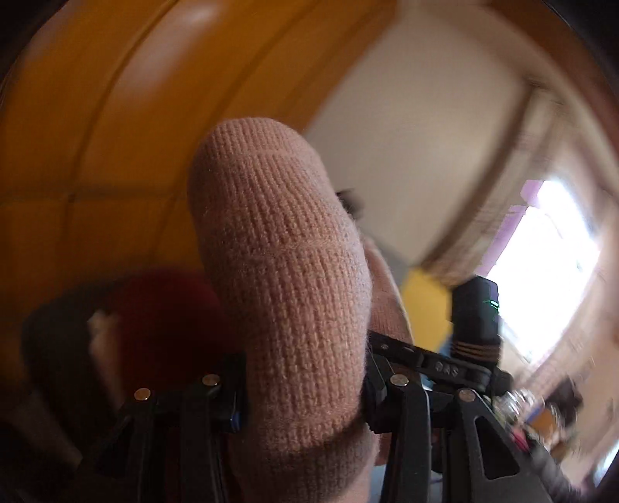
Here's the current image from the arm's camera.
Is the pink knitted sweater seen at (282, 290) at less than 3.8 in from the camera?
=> yes
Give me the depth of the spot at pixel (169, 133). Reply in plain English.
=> Around 19.1 in.
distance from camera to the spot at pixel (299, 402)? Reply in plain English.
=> That's 2.7 in.
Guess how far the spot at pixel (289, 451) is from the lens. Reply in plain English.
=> The camera is 2.6 in from the spot at pixel (289, 451).
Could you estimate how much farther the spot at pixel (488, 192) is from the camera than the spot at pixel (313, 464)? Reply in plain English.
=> Just about 41.8 in.
